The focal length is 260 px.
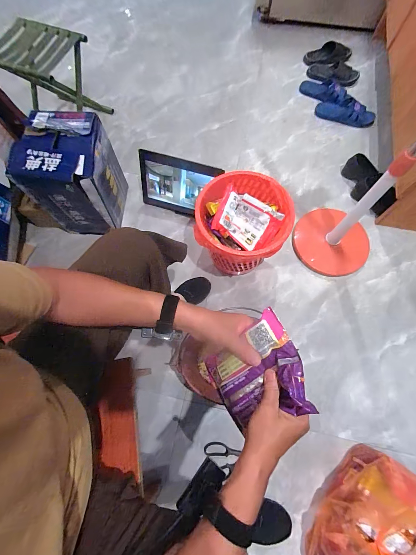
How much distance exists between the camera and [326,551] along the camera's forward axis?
61.4 centimetres

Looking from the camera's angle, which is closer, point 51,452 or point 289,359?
point 51,452

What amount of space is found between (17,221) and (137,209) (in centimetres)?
45.1

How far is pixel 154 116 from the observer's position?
1.251 metres

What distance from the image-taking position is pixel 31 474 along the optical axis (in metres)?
0.246

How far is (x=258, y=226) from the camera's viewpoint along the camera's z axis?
78.2 centimetres

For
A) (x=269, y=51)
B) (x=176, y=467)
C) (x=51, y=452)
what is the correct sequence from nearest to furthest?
(x=51, y=452) < (x=176, y=467) < (x=269, y=51)

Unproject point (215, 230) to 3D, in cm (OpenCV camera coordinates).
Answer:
(2.3, -14.1, 76.6)

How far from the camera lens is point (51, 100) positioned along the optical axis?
4.177ft

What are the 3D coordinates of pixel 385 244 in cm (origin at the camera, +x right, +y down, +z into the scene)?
(69.3, -12.8, 100.5)

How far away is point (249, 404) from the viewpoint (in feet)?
1.269

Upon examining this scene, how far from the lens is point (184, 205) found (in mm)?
1007

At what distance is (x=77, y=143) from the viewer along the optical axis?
0.758 meters

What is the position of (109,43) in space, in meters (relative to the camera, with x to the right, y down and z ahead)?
(-0.587, -1.400, 1.538)

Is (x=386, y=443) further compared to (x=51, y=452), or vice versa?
(x=386, y=443)

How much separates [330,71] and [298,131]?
0.465 meters

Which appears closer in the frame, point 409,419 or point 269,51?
point 409,419

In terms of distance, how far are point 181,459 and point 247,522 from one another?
552 mm

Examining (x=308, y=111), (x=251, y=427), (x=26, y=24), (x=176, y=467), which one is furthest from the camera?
(x=308, y=111)

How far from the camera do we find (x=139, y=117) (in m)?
1.231

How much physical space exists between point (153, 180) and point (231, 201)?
1.163 feet

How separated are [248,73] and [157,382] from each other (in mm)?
1621

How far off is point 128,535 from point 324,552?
539 millimetres
